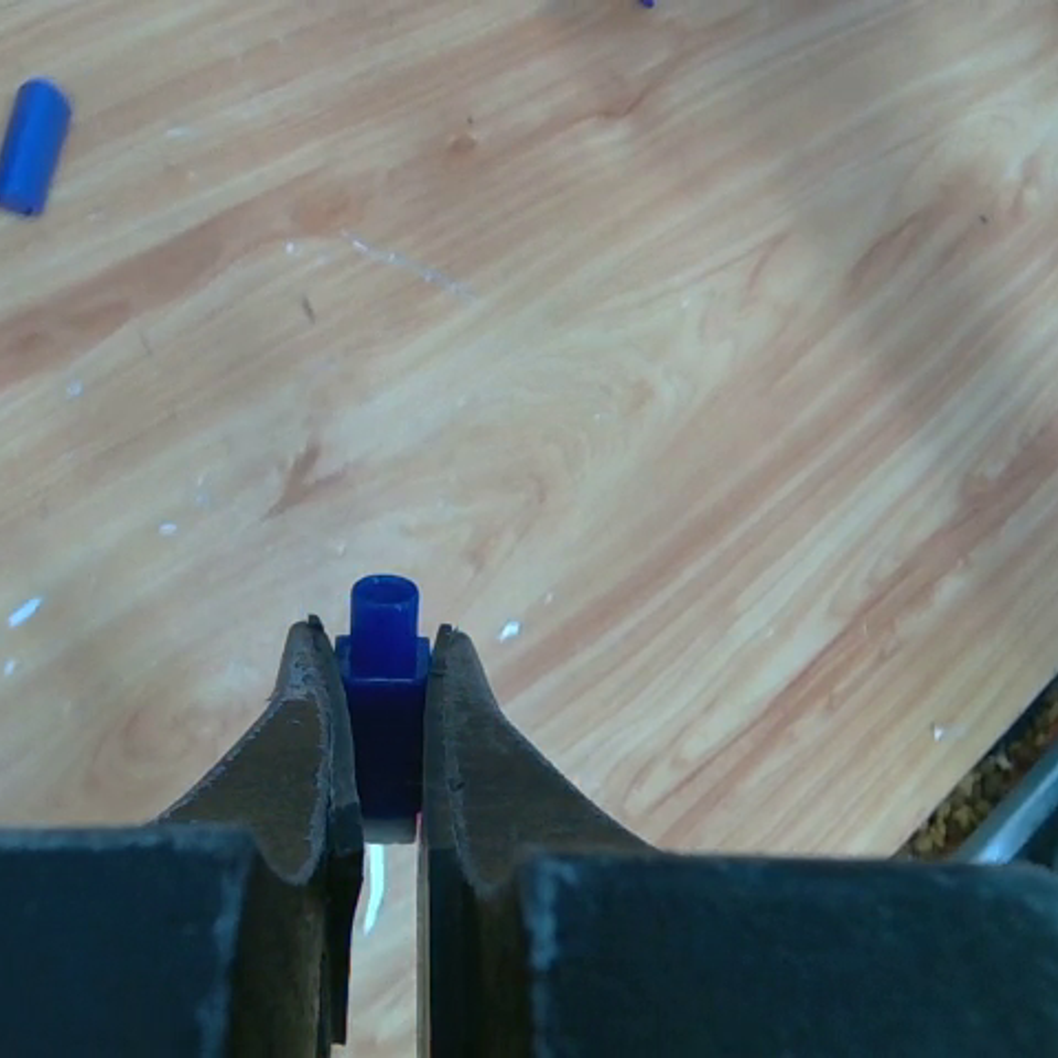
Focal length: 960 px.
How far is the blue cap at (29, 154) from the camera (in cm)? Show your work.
Actual size ≈ 3.2 cm
Edges: (13, 210), (50, 83)
Size in pixels = √((50 - 13)² + (210 - 83)²) = 132 px
Depth = focal length · actual size / size in pixels = 960 · 3.2 / 132 = 23.3 cm
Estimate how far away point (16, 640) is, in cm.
22.0
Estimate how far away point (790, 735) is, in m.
0.296
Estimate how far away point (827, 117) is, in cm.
33.1
